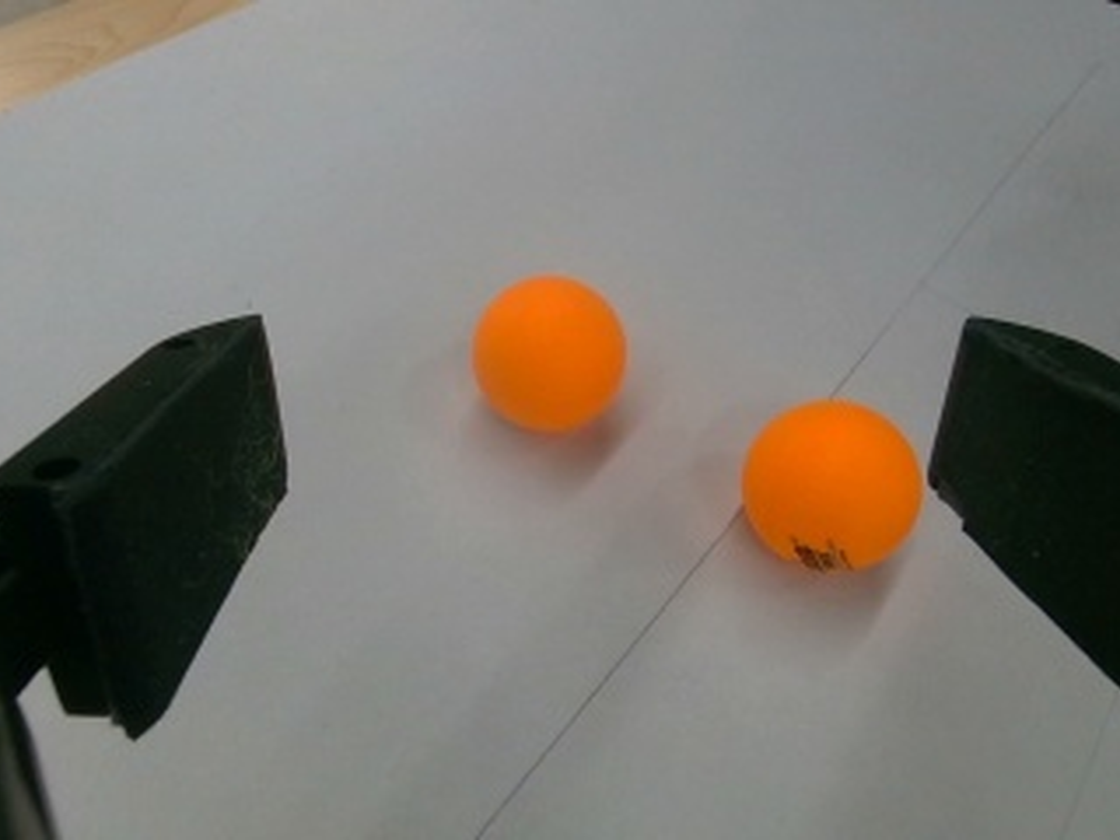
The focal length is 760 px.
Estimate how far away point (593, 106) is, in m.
0.296
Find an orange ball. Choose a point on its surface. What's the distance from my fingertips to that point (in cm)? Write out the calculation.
Where the fingertips would meet: at (593, 387), depth ≈ 10.8 cm
Orange ball: at (831, 477), depth ≈ 16.1 cm
Ahead = object depth - fingertip depth = 16.1 - 10.8 = 5.3 cm
Right of the fingertips ≈ 5.3 cm
Down from the fingertips ≈ 1.7 cm
Distance = sqrt(ahead^2 + right^2 + down^2) = sqrt(5.3^2 + 5.3^2 + 1.7^2) = 7.7 cm
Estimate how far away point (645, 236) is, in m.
0.255
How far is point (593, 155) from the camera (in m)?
0.278
